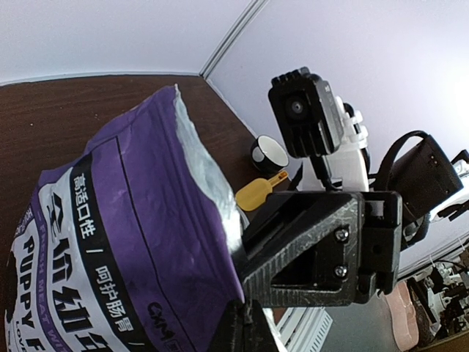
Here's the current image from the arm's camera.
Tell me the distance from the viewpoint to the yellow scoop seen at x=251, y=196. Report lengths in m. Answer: 0.575 meters
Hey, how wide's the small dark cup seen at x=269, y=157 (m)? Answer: 0.105 meters
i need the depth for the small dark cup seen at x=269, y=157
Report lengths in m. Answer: 0.649 meters
